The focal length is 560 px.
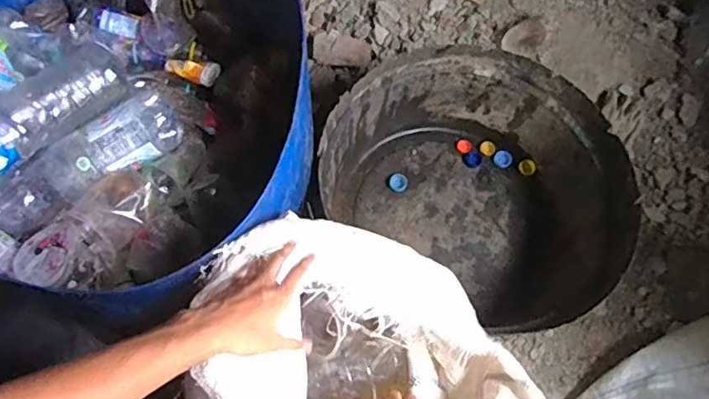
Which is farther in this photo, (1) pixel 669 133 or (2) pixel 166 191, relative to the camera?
(1) pixel 669 133

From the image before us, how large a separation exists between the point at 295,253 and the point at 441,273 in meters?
0.19

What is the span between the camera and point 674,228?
1.10 metres

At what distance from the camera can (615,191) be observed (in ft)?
3.09

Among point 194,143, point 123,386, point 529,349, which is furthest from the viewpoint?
point 529,349

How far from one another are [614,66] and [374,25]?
511 millimetres

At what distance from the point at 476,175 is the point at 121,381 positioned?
2.712 feet

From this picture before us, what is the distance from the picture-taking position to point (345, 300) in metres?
0.65

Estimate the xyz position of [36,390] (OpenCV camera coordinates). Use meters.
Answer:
(-0.226, 0.135, 0.375)

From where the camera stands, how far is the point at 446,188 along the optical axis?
108.8 centimetres

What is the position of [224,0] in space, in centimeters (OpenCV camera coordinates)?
(-21.2, -32.0, 89.8)

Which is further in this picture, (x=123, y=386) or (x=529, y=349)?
(x=529, y=349)

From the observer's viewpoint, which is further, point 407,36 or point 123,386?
point 407,36

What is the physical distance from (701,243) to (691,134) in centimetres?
23.3

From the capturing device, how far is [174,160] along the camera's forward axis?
74.6 cm

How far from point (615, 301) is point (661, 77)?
0.50 meters

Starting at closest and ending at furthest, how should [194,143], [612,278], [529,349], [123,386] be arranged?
[123,386] → [194,143] → [612,278] → [529,349]

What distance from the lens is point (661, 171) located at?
3.744ft

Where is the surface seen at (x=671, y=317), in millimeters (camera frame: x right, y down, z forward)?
(564, 212, 1031)

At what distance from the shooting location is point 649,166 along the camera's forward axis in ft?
3.76

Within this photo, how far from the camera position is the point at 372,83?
0.95 meters

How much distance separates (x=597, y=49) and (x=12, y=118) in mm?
1114

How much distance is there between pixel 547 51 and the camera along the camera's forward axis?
119.5 centimetres
